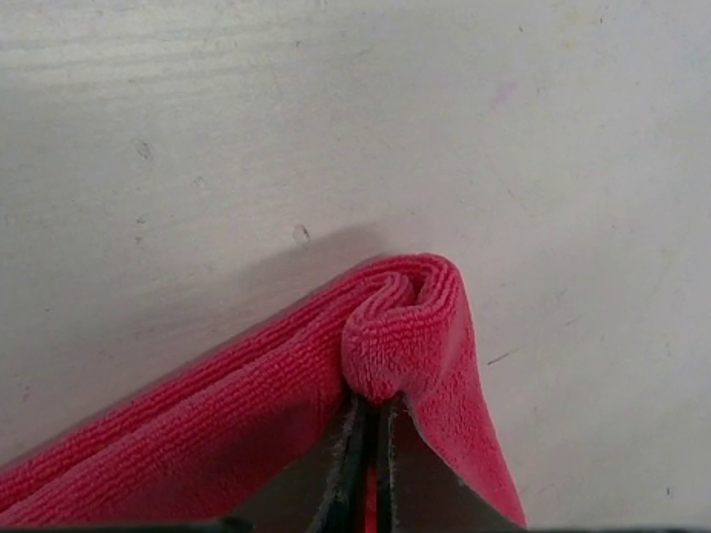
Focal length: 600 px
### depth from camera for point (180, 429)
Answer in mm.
131 millimeters.

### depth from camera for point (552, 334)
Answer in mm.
205 millimeters.

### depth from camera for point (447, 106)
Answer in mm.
168 millimeters.

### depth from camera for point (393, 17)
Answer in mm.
156 millimeters.

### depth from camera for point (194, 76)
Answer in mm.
136 millimeters.

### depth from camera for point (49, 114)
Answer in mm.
124 millimeters.

